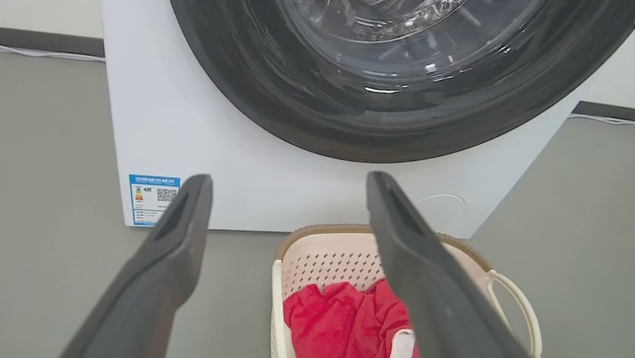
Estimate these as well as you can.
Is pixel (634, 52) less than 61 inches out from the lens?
yep
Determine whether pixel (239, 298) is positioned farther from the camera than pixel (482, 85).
yep
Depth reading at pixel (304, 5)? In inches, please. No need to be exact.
Seen from the camera, pixel (304, 5) lies at a depth of 16 inches.
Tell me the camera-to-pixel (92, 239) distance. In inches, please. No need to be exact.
In this image, the depth of pixel (92, 239) is roughly 24 inches.
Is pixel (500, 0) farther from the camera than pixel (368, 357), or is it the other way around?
Comparing pixel (368, 357) and pixel (500, 0), the more distant object is pixel (368, 357).
